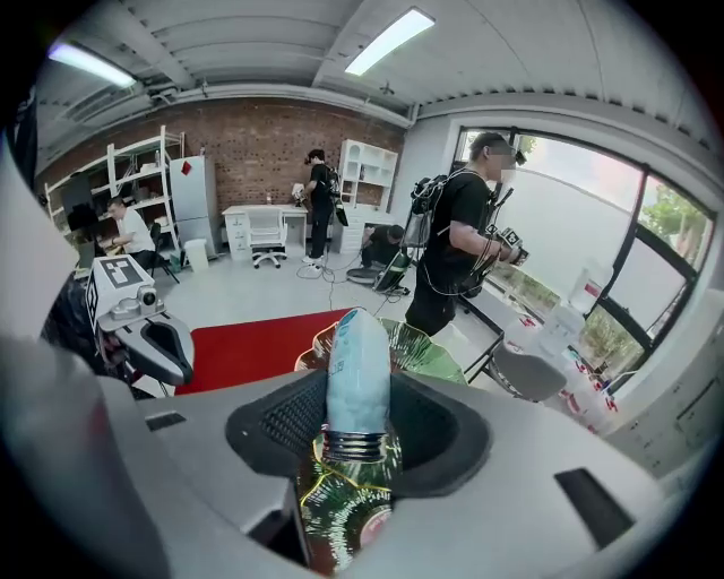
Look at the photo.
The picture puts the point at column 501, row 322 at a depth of 1.79 m.
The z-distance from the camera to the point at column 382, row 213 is 3.37 m.
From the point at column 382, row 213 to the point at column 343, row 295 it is 2.20 m.
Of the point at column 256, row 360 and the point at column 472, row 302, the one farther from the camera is the point at column 472, row 302.
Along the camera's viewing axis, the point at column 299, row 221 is 2.50 m out.
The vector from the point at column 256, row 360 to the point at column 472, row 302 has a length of 2.57 m.
